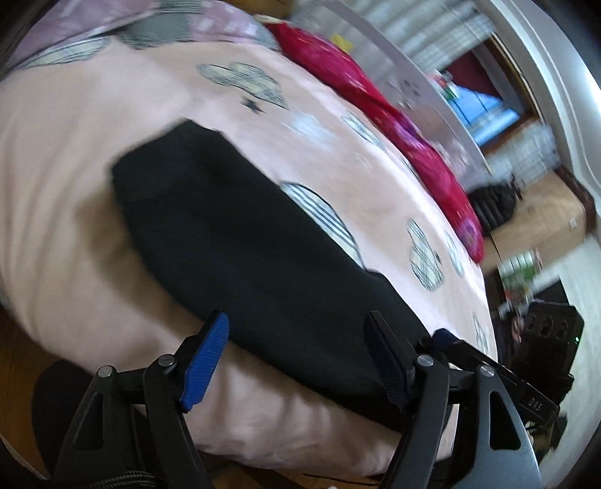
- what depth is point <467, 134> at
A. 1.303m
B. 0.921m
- A
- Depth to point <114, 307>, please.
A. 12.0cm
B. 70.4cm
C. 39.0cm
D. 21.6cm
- A
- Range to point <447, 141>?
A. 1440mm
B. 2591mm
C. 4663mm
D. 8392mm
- A
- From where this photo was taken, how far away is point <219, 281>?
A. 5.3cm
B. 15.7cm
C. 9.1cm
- B
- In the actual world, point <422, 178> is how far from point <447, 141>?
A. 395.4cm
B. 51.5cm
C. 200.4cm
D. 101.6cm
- D
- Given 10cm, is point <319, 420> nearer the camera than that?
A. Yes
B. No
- B
